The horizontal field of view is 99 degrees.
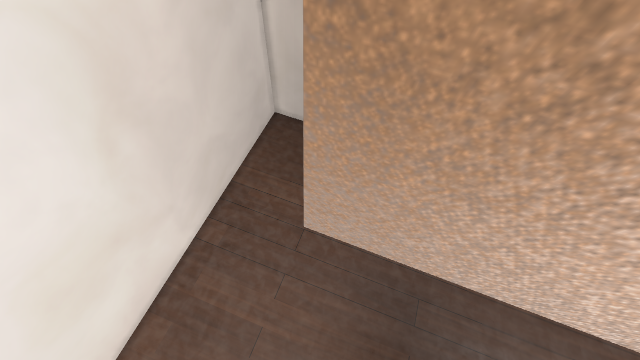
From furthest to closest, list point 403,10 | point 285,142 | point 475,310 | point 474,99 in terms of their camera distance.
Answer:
point 285,142, point 475,310, point 474,99, point 403,10

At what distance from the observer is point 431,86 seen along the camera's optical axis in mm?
241

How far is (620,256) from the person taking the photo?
1.099ft

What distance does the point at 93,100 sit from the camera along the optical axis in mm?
684

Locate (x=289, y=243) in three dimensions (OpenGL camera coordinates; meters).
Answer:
(-0.155, -0.322, -1.384)

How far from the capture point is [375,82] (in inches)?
10.18

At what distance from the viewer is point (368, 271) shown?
1.33 metres

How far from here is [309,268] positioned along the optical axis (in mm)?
1325

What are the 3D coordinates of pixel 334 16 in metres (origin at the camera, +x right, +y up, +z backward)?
(0.012, 0.133, -0.222)

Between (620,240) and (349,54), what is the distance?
14.69 inches

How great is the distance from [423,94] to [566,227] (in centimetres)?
25.4

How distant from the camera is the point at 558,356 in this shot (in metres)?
1.19

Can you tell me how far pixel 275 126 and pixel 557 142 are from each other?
1.64m

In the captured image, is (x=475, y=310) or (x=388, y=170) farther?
(x=475, y=310)

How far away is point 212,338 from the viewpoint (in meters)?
1.16

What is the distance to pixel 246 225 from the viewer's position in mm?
1421

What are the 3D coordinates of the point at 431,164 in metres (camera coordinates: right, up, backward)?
(0.132, 0.018, -0.322)

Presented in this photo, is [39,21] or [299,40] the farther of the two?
[299,40]

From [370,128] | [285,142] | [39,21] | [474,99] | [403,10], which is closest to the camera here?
[403,10]

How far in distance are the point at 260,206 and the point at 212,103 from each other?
0.59m

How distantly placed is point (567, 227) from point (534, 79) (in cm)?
22.4

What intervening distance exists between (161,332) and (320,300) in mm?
690
